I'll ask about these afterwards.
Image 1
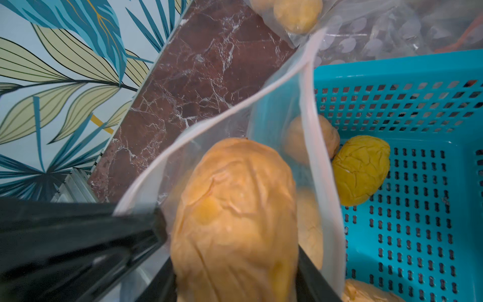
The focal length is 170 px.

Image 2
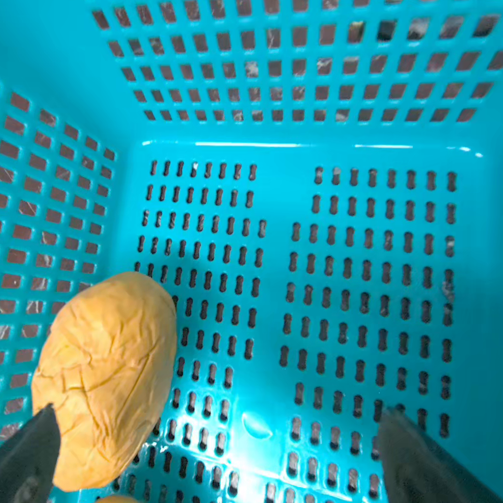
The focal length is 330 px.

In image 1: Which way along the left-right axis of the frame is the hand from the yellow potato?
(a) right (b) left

b

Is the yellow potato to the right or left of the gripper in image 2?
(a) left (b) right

a

